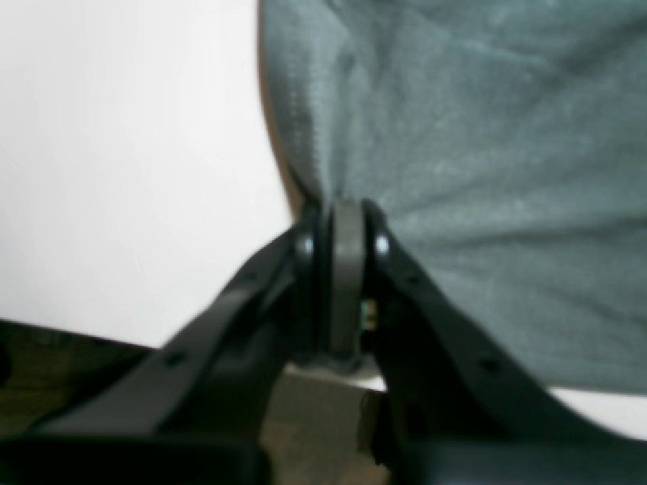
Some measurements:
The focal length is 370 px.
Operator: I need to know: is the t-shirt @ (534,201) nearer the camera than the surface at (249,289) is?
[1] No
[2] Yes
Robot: 1
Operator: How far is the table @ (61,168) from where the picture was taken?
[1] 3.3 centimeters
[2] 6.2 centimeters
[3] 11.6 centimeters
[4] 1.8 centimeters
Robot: 3
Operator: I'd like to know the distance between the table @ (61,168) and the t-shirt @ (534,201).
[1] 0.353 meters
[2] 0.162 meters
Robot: 2
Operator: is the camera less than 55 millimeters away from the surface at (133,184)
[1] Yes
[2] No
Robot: 2
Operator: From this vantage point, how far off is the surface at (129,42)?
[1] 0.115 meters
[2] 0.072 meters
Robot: 1
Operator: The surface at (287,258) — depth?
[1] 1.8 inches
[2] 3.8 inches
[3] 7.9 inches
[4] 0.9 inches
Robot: 2
